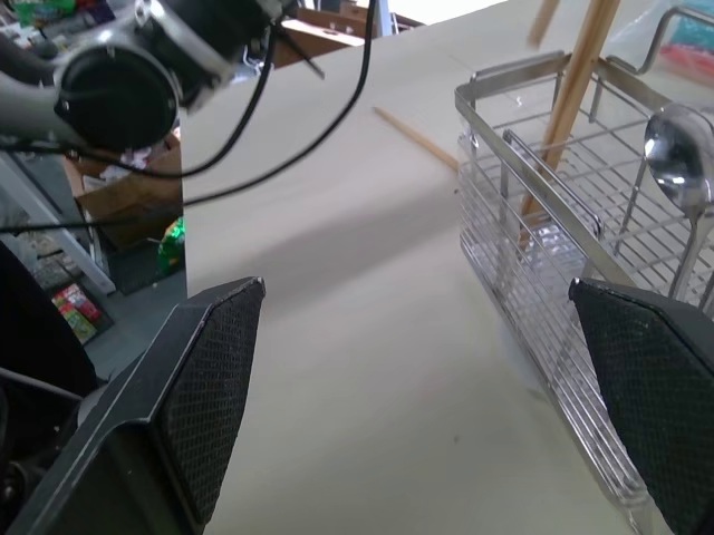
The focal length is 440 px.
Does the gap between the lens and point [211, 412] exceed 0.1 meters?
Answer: no
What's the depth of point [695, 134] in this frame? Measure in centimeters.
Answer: 16.9 centimeters
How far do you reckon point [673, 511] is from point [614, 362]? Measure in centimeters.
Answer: 2.6 centimeters
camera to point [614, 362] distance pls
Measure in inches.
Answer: 3.3 inches
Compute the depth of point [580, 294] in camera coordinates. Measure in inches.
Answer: 3.8 inches
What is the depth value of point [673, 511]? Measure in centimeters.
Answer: 6.8 centimeters
